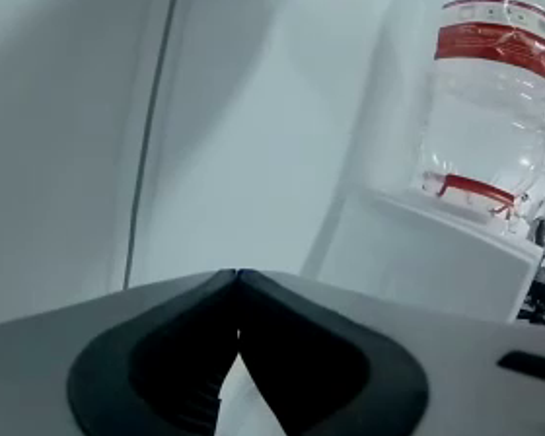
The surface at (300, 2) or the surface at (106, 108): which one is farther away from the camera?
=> surface at (300, 2)
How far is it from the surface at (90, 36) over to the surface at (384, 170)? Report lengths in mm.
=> 485
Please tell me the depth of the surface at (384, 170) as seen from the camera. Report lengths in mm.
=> 510
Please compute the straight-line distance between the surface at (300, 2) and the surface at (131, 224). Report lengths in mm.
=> 312
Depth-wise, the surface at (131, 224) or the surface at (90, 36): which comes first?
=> surface at (90, 36)
